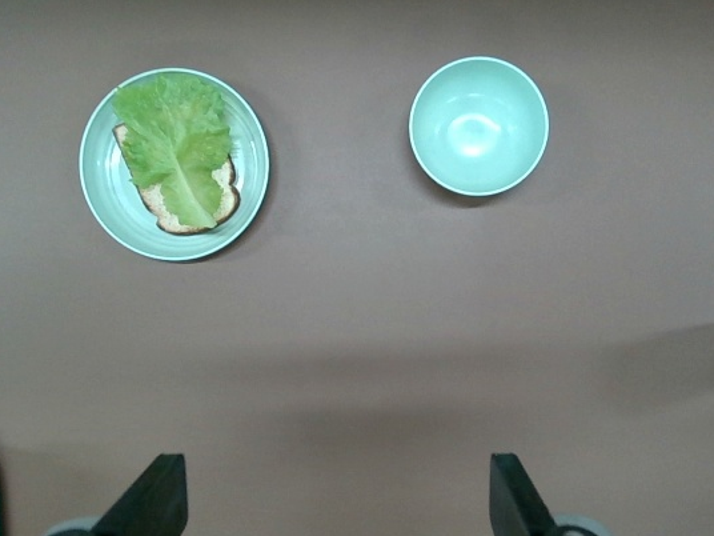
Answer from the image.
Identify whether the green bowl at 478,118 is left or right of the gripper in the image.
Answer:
Right
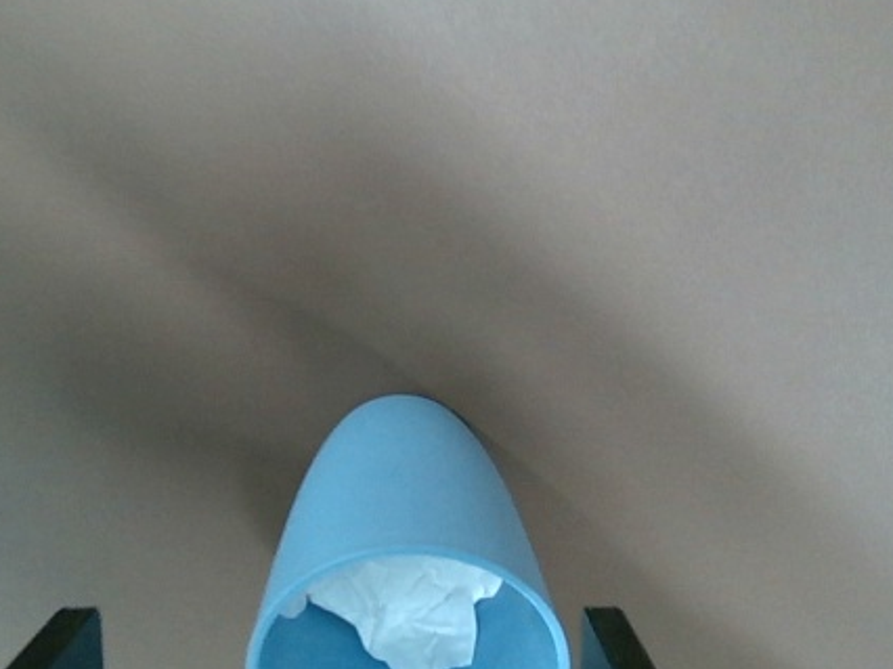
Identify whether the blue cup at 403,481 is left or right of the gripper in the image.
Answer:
Right
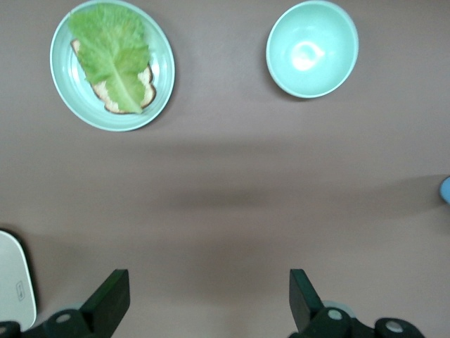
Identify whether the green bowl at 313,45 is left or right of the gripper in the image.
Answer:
Right
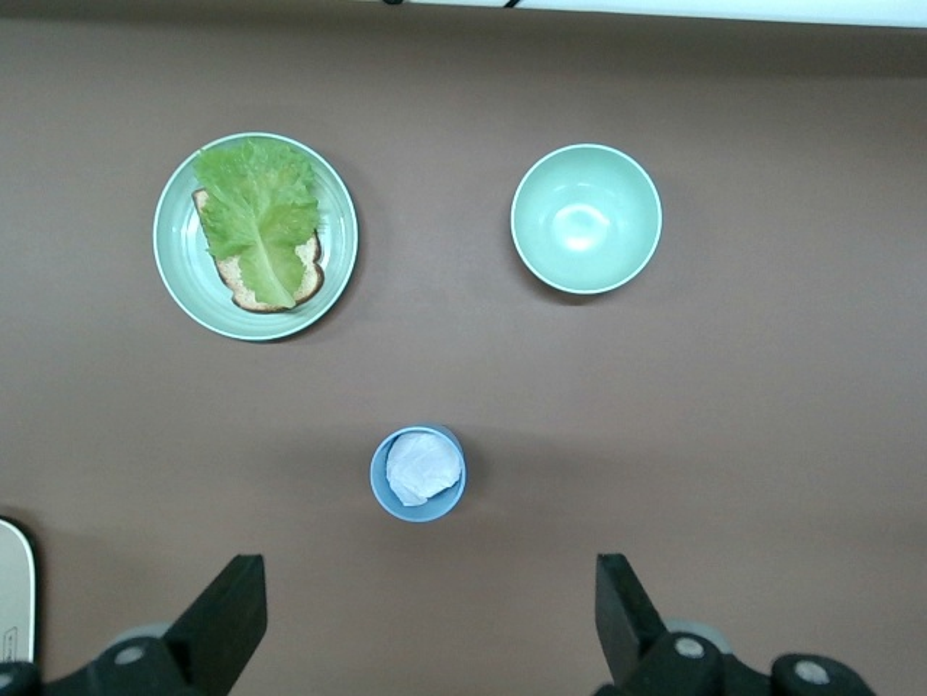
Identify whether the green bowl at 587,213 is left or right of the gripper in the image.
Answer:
Right
